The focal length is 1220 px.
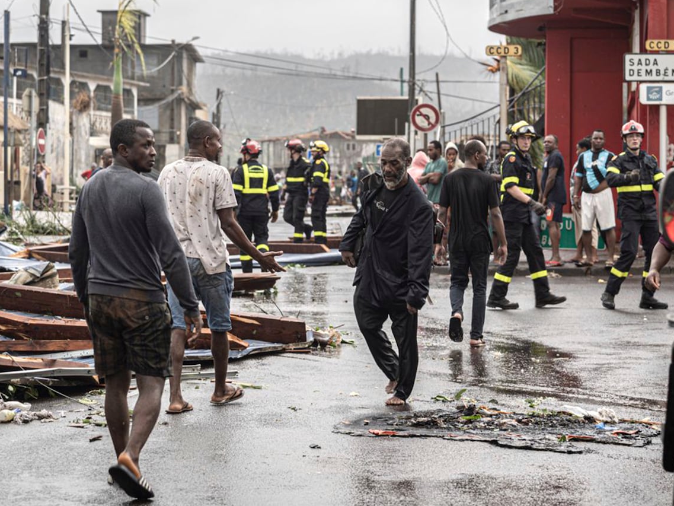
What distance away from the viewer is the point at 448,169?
1964cm

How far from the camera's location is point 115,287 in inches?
235

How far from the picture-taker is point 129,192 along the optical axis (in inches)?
235

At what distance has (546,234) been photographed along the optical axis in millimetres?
22782

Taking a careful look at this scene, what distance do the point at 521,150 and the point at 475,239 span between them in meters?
3.90

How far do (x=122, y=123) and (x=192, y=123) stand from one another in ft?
6.29

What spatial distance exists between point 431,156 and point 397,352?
969 centimetres

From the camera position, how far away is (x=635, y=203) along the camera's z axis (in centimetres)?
1431

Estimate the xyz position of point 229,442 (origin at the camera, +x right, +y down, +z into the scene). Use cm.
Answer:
(-63, 111, 713)

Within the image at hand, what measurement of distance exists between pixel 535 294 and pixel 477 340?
3.28 m

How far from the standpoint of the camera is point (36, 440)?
714cm

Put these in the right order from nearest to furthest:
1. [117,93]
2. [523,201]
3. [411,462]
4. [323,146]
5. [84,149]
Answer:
[411,462] < [523,201] < [323,146] < [117,93] < [84,149]

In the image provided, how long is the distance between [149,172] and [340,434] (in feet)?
6.76

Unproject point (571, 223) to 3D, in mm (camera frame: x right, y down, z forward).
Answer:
(4270, -528, 22343)

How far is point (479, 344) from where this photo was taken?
37.0 feet

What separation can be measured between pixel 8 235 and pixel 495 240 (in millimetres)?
14868

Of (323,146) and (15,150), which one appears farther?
(15,150)

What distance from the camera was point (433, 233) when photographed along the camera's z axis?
29.1ft

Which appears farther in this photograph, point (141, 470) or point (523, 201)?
point (523, 201)

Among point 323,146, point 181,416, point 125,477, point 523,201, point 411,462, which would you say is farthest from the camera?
point 323,146

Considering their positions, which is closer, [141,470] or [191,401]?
[141,470]

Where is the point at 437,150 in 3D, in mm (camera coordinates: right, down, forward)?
(1661, -1691, 20189)

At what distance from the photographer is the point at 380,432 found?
7.44 meters
